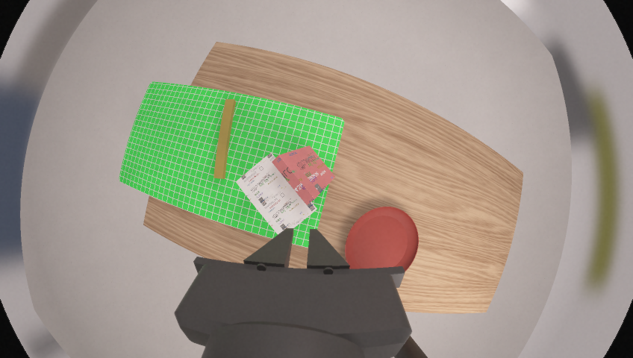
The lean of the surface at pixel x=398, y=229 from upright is 90°.
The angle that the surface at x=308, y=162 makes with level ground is 61°.
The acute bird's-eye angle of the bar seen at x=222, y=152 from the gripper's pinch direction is 88°.
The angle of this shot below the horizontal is 84°.
